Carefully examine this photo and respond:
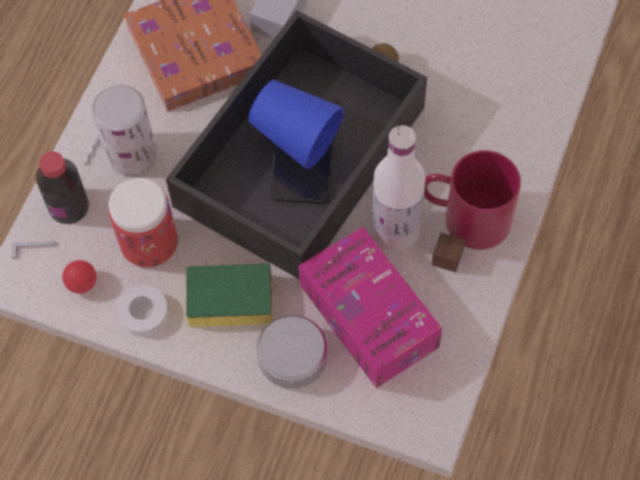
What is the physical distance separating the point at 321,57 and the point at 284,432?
3.207ft

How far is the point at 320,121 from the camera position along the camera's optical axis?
5.603 ft

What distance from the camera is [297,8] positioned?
6.151 feet

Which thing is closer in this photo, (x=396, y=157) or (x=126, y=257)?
(x=396, y=157)

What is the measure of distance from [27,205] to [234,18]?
0.375 meters

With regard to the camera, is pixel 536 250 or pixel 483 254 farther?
pixel 536 250

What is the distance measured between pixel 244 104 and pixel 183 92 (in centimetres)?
8.5

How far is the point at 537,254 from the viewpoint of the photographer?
277.8 cm

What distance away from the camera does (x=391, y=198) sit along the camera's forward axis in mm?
1615

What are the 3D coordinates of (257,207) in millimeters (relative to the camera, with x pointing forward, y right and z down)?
(1766, -80, -42)

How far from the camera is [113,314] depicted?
170.6cm

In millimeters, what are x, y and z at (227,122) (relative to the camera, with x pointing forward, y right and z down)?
(1774, -119, -151)

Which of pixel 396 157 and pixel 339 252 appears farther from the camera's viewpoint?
pixel 339 252

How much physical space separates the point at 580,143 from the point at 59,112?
1109 mm

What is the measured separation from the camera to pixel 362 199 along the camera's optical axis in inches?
69.75

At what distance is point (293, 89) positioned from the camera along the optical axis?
1.745 m

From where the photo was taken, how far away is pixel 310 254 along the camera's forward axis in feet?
5.539
